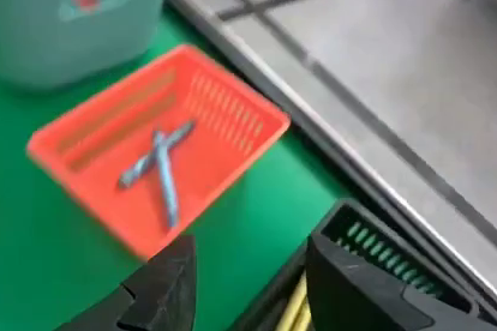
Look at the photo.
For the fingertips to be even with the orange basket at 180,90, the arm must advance 25.4 centimeters.
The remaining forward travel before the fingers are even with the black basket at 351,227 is 15.8 centimeters.
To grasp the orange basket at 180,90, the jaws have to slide left.
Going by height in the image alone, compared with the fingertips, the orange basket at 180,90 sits higher.
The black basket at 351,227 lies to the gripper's right.
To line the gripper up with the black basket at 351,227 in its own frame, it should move 8.2 centimeters right and 6.9 centimeters down.
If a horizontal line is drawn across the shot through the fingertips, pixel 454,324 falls below it.
